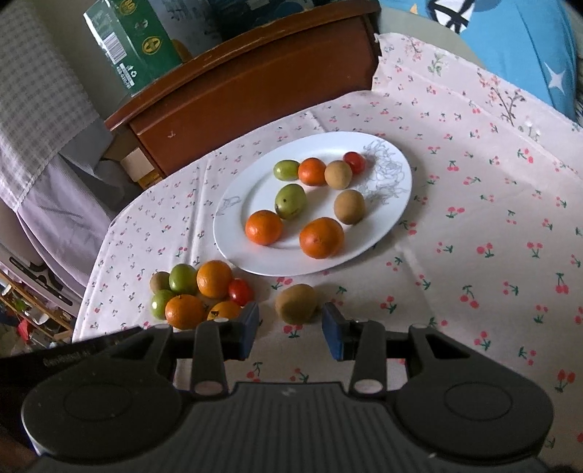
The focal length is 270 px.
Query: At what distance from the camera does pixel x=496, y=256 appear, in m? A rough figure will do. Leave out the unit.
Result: 0.15
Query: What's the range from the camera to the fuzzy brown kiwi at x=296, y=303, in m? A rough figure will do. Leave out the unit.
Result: 0.17
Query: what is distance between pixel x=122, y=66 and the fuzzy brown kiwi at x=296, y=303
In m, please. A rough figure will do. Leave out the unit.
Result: 0.44
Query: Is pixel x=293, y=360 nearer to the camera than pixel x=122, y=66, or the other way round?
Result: pixel x=293, y=360
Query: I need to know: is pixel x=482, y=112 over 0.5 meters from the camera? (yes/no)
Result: no
